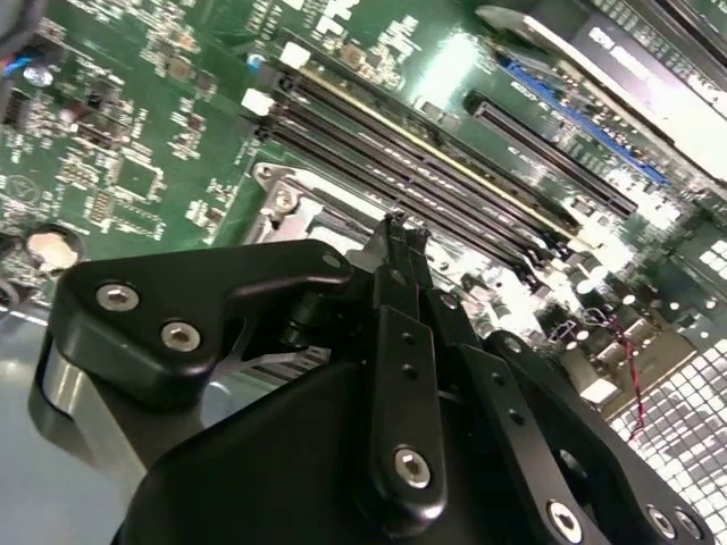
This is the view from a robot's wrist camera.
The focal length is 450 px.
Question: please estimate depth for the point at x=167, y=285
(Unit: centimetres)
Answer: roughly 8.1 centimetres

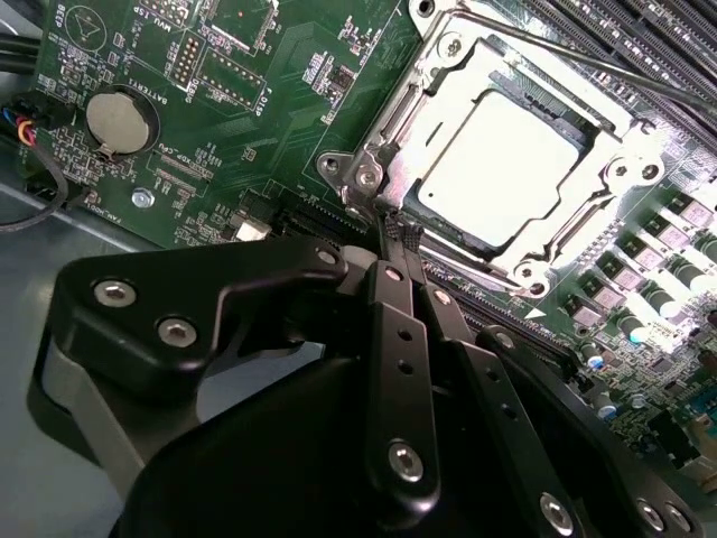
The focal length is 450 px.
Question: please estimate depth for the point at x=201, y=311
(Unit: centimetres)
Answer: roughly 7.8 centimetres

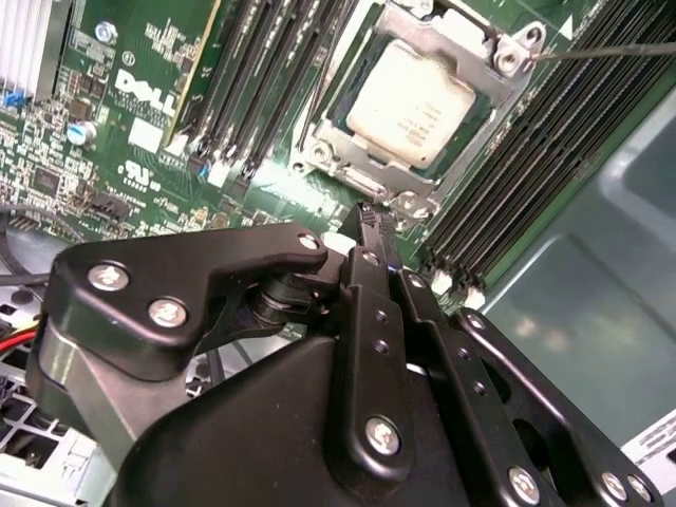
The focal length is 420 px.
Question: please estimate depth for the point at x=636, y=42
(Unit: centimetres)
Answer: roughly 16.2 centimetres

